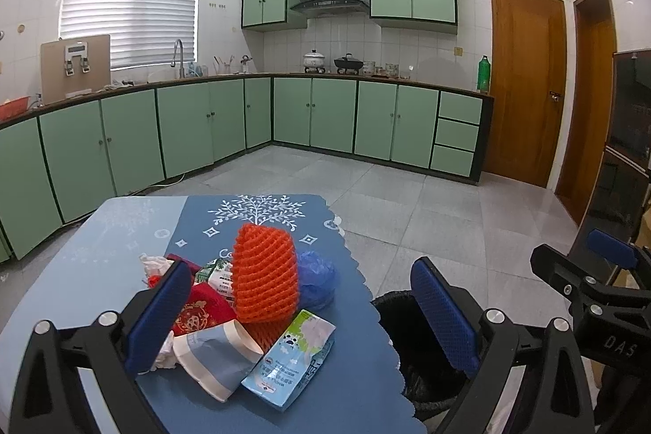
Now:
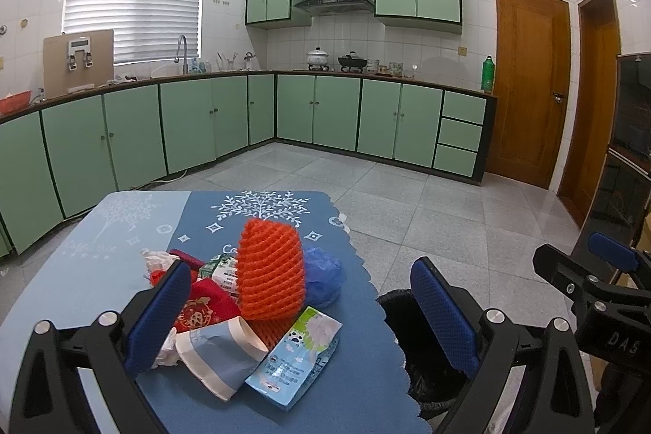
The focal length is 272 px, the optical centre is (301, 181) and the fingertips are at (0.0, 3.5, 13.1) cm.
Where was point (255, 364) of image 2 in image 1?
[251, 366]
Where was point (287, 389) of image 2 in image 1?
[282, 390]
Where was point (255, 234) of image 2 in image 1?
[249, 239]
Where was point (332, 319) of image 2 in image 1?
[326, 322]
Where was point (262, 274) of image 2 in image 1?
[257, 278]
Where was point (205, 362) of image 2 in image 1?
[202, 364]
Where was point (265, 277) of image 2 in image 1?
[260, 280]
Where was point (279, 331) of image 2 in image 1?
[274, 333]
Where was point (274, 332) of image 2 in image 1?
[269, 335]
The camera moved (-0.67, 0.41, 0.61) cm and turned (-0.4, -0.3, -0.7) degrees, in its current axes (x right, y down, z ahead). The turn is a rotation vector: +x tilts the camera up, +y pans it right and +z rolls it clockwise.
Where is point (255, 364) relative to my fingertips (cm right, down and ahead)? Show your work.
Same point in image 1: (251, 366)
Lens distortion: too large to triangulate
Depth: about 21.3 cm
Right of the camera: about -4.4 cm
Down from the camera: about 17.4 cm
From the fingertips = (right, down, depth) - fingertips = (-4.4, 17.4, 21.3) - (0.0, 3.5, 13.1) = (-4.4, 13.9, 8.2) cm
Would the fingertips close on that exact spot? no
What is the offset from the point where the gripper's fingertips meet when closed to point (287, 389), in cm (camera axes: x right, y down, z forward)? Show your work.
Same point in image 1: (282, 390)
Lens distortion: too large to triangulate
Depth: about 20.1 cm
Right of the camera: about -1.3 cm
Down from the camera: about 19.7 cm
From the fingertips = (right, down, depth) - fingertips = (-1.3, 19.7, 20.1) - (0.0, 3.5, 13.1) = (-1.3, 16.2, 7.0) cm
Would the fingertips close on that exact spot? no
